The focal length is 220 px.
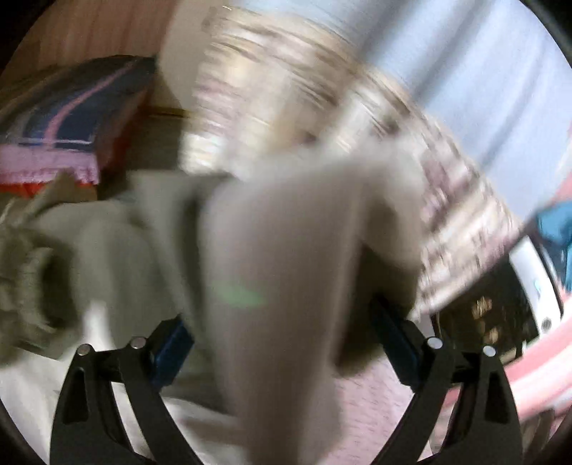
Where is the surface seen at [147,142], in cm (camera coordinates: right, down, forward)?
(-111.9, -73.8, 138.7)

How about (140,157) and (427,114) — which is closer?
(427,114)

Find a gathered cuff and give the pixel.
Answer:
(32, 286)

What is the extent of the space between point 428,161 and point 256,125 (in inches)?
9.98

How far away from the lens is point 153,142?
1.413 meters

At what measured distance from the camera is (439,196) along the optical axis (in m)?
0.325

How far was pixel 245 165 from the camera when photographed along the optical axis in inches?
8.54

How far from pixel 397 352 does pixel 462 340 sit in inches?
34.19

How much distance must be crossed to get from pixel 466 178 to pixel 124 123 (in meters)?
1.540

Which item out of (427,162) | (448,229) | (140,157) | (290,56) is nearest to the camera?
(290,56)

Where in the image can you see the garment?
[279, 257]

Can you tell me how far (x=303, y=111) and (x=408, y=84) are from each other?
0.405 ft

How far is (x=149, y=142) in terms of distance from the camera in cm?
140.0

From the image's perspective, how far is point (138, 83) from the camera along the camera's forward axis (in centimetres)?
94.9

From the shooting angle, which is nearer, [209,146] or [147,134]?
[209,146]

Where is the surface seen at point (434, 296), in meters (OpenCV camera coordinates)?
(0.421, 0.176, 0.507)

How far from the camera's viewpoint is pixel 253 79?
6.78 inches

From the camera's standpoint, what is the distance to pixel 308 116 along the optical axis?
0.588 feet

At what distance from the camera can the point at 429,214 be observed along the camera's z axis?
35.5 centimetres
